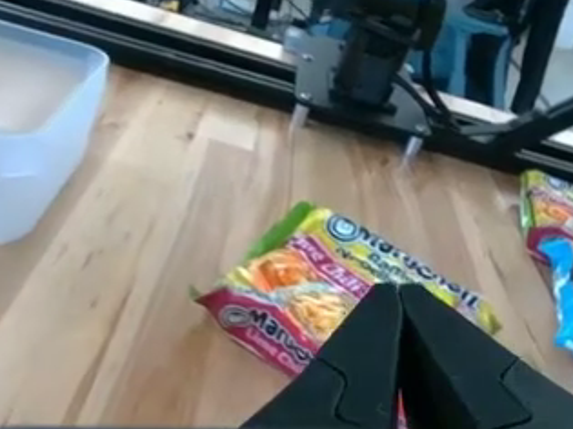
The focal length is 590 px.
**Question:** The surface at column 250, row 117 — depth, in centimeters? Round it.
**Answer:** about 51 cm

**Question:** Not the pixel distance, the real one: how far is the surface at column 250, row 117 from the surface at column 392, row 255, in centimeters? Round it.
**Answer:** about 22 cm

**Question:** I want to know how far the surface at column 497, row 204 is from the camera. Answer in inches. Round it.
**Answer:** about 19 in

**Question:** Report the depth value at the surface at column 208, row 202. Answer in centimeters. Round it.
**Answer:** about 38 cm

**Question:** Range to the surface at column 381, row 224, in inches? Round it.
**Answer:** about 16 in

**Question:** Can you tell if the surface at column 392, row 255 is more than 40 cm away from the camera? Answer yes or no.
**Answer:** no

